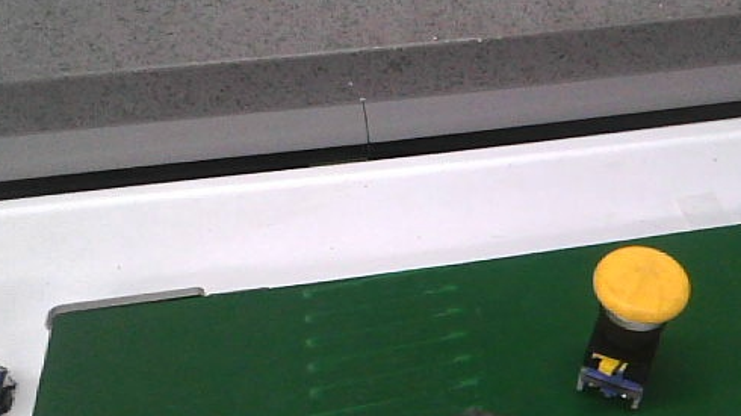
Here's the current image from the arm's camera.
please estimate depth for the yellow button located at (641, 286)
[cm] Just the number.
30.9
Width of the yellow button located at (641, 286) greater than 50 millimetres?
No.
